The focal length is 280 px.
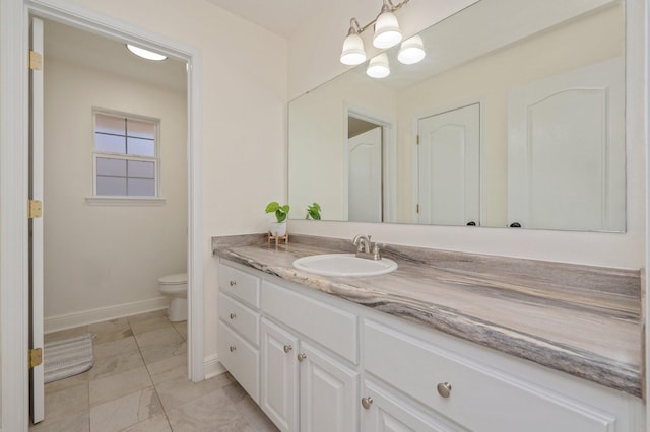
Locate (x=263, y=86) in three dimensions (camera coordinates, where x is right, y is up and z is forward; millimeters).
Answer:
(-455, 960, 2059)

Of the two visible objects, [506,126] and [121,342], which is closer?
[506,126]

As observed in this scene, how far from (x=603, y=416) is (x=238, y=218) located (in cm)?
183

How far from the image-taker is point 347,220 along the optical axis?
1.74 m

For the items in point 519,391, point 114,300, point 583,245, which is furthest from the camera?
point 114,300

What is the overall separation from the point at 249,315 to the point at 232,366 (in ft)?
1.46

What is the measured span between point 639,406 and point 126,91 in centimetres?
376

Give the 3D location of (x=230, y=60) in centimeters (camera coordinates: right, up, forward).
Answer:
(-65, 106, 189)

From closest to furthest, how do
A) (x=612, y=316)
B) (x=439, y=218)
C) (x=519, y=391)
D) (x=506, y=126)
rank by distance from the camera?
(x=519, y=391) < (x=612, y=316) < (x=506, y=126) < (x=439, y=218)

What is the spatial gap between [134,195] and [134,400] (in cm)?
210

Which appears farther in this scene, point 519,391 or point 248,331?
point 248,331

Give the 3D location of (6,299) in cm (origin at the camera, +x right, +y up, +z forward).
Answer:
(-145, -38, 126)

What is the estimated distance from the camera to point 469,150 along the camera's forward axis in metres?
1.18

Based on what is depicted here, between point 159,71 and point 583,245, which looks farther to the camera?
point 159,71

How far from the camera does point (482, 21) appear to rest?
115 centimetres

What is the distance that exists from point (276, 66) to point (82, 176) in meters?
2.09

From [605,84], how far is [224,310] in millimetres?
1970

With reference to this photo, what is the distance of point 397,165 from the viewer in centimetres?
145

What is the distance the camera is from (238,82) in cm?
192

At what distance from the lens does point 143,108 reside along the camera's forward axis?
2.90 metres

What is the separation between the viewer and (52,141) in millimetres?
2438

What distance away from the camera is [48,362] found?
1.92 metres

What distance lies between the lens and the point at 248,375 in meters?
1.44
